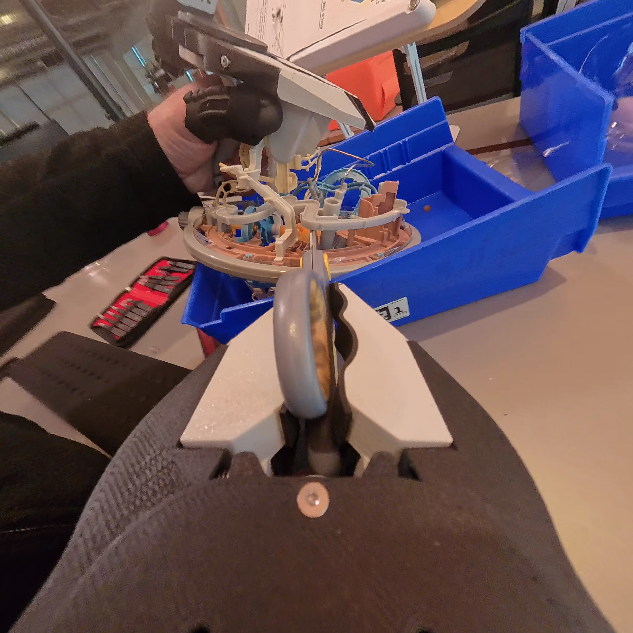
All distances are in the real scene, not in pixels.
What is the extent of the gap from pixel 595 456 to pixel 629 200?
0.200 meters

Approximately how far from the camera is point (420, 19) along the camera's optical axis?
0.283 m

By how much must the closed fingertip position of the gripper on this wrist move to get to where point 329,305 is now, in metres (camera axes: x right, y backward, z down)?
(0.006, 0.023, 0.010)

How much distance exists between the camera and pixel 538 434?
16.1cm

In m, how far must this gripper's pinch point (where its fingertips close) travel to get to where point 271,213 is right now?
0.086

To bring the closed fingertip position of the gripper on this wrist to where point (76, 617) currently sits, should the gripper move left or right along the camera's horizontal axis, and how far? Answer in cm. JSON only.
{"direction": "left", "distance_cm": 3.4}

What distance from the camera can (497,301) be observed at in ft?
0.742

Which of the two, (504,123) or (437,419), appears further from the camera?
(504,123)

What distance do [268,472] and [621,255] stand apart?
0.305 metres

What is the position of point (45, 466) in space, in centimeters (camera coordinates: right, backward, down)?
(-18.2, -17.8, 10.0)

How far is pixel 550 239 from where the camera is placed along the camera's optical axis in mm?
174

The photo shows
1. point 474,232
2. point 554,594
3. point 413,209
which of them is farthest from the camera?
point 413,209

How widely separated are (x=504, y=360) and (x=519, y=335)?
0.086ft

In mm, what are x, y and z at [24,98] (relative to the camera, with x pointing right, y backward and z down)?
(-4961, -4518, -3716)

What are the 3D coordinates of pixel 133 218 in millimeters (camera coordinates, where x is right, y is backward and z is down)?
(-181, -263, -97)

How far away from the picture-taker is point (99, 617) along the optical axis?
3.7 cm

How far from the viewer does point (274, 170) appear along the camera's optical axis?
22.7cm

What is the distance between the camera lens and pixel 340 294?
0.402ft

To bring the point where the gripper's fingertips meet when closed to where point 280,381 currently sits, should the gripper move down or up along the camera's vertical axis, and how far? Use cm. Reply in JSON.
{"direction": "down", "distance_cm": 3.2}

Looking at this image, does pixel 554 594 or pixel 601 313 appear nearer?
pixel 554 594

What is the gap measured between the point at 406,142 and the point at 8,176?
0.377 m

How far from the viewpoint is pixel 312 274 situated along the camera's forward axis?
0.300 feet

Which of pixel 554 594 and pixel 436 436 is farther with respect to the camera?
pixel 436 436

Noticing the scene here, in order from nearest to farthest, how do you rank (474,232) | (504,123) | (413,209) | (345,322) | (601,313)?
(345,322), (474,232), (601,313), (413,209), (504,123)

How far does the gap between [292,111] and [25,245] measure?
25.9cm

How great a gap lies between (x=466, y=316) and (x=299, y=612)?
234 mm

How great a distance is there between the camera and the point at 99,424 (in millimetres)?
277
